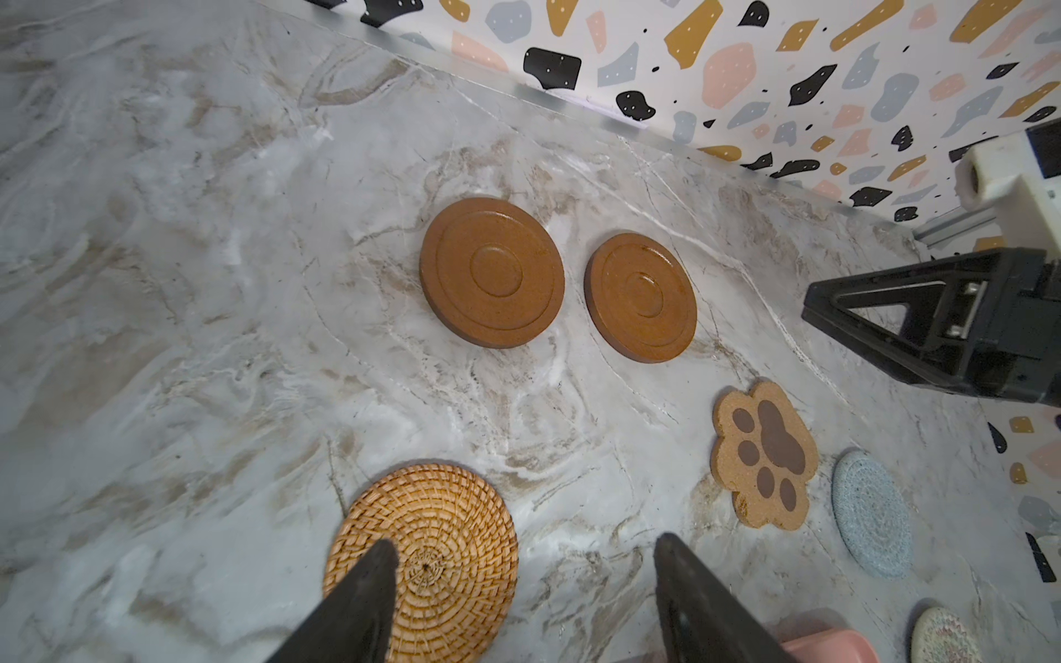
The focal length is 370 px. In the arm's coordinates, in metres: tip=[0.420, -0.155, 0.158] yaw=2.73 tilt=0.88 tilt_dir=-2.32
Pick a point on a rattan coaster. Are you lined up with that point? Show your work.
Rattan coaster: at (423, 558)
Going straight down, the gripper lands at: (435, 519)
Error right in the image ≈ -0.006 m
Error up in the image ≈ -0.020 m
Image right, in the arm's axes = (cos(yaw), sin(yaw)) = (cos(2.73), sin(2.73)) = (-0.916, 0.400)
Image up, in the arm's axes = (-sin(yaw), cos(yaw)) = (-0.400, -0.916)
Move = error right * image right + error up * image up = -0.006 * (-0.916, 0.400) + (-0.020) * (-0.400, -0.916) = (0.013, 0.016) m
Goal = tip + move = (0.420, -0.155) + (0.013, 0.016) = (0.433, -0.139) m
Length of the move = sqrt(0.013^2 + 0.016^2) = 0.021 m
Lined up (within 0.02 m)? 0.021 >= 0.02, so no
